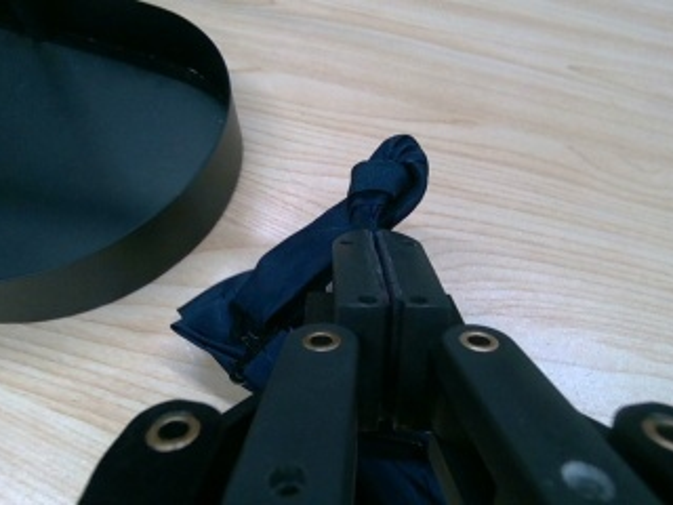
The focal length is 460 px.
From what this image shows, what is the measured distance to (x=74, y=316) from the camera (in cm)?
16.3

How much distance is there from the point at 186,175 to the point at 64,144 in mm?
61

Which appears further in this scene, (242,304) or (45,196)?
(45,196)

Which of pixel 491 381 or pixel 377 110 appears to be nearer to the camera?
pixel 491 381

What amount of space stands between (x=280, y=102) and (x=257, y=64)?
3.3 centimetres

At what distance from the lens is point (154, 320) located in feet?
0.534

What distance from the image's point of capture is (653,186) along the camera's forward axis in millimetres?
200

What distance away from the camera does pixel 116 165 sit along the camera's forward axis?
199 mm

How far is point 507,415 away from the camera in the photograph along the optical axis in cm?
5.7

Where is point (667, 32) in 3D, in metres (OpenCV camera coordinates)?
(0.191, -0.127, 0.262)

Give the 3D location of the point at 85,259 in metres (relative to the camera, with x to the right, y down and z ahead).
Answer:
(-0.078, 0.002, 0.141)

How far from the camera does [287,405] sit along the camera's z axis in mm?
59

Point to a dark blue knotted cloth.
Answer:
[312,261]

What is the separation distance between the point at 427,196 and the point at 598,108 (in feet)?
0.354

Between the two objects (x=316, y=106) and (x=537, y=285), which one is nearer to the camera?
(x=537, y=285)

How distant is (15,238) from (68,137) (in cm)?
5.5

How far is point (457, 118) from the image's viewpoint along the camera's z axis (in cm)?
22.0

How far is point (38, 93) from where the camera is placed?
223 millimetres
